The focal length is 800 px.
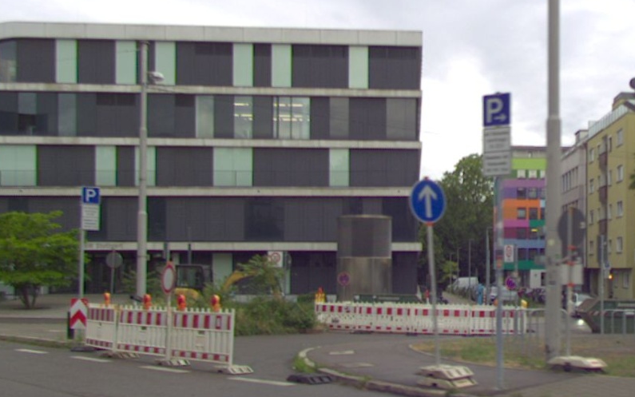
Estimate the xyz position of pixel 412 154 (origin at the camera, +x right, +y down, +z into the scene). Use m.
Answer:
(6.92, -3.10, 57.44)

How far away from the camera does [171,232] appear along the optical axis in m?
57.4

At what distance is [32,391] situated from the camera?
51.4ft

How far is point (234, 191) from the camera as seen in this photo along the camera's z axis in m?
59.0

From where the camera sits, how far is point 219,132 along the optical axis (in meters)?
59.5

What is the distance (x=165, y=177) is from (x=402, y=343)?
33.5 metres

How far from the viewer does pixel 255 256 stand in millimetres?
56268

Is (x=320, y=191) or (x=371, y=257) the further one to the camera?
(x=320, y=191)

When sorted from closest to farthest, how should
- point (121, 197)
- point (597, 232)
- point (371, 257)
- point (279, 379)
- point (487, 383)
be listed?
point (487, 383), point (279, 379), point (371, 257), point (121, 197), point (597, 232)

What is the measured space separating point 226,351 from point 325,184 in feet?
144

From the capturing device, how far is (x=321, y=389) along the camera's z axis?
1327cm

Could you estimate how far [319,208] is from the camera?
5532 centimetres

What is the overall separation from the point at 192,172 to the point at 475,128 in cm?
5023

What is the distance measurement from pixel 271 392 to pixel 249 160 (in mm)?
44840

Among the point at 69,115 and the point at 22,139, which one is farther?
the point at 22,139

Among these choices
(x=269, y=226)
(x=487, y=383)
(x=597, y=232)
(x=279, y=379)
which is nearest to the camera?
(x=487, y=383)

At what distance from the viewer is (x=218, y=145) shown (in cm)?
5938

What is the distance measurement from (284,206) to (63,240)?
15407 mm

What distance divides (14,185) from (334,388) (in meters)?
52.1

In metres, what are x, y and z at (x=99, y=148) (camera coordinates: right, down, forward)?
(-14.90, -3.22, 60.29)

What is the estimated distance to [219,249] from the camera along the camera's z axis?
5667cm

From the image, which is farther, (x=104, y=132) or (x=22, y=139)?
(x=22, y=139)

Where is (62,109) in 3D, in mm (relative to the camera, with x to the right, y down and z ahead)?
(-17314, -5854, 60673)
